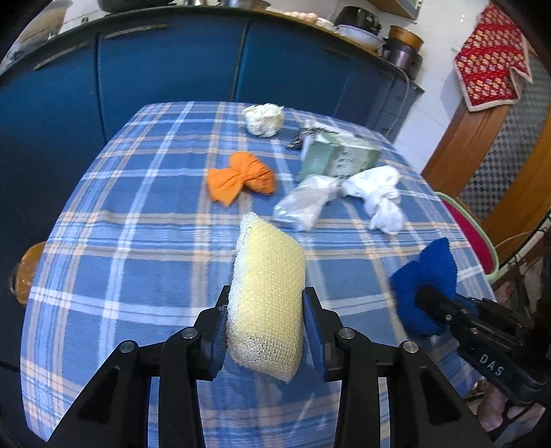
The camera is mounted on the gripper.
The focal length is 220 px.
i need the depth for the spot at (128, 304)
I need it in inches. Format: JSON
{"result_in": 4.4}

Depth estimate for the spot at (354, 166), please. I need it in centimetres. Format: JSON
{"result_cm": 23.4}

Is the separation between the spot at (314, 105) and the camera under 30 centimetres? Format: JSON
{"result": false}

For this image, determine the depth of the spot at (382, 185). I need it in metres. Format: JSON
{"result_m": 0.202}

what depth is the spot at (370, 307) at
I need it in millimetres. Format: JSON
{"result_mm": 148}

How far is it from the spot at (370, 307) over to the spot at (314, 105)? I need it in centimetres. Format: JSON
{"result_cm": 77.8}

